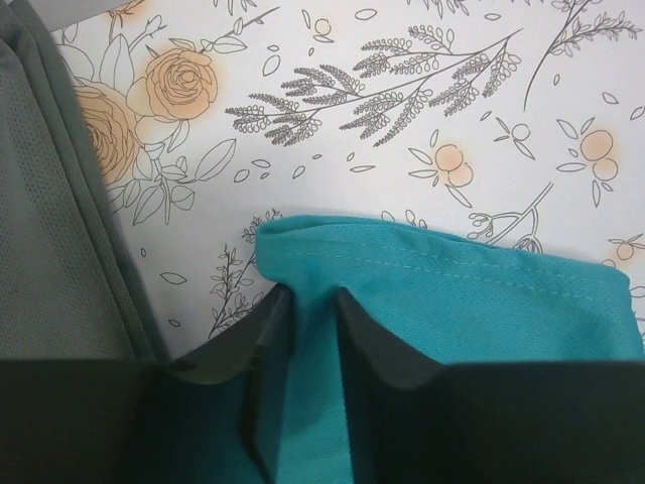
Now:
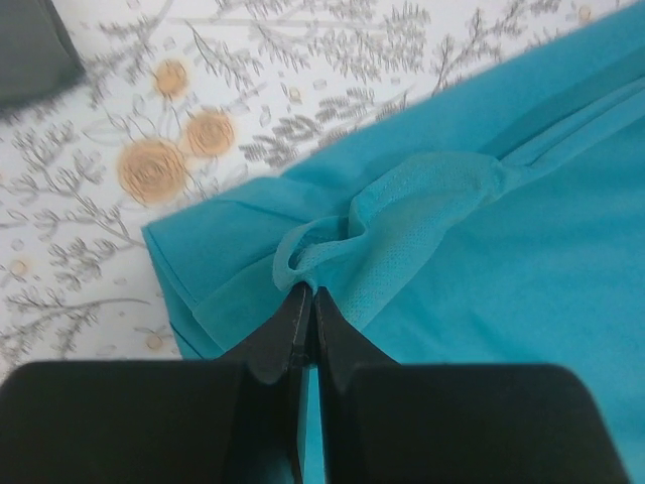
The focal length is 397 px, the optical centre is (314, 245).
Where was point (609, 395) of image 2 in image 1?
out of view
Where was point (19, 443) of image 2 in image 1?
on the gripper
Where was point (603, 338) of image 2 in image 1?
out of view
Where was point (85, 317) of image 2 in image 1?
out of view
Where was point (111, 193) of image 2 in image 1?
out of view
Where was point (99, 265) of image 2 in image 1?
out of view
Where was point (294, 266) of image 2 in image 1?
moved
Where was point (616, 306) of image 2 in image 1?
out of view
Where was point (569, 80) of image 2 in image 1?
out of view
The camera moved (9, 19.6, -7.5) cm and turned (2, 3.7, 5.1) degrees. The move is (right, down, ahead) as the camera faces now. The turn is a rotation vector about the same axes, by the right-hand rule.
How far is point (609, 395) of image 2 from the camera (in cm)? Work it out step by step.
Match in image 1: out of view, so can't triangulate
Estimated depth ≈ 26.0 cm
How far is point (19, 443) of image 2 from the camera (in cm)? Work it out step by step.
Match in image 1: it moves with the camera, so can't triangulate
Estimated depth ≈ 2.9 cm
